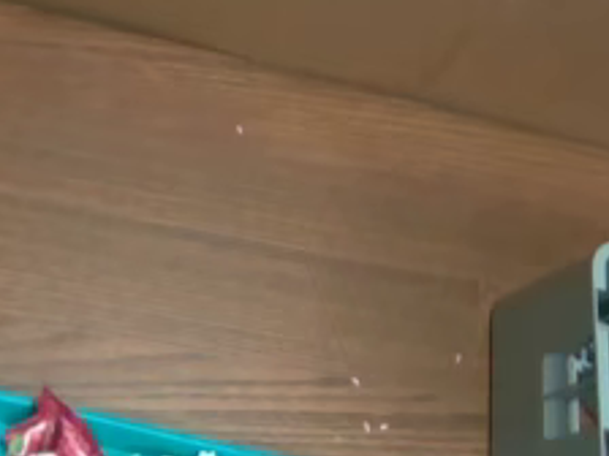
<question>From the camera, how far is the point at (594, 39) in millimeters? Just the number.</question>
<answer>714</answer>
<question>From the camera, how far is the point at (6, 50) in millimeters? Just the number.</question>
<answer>635</answer>
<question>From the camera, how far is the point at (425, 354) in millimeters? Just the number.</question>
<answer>660</answer>
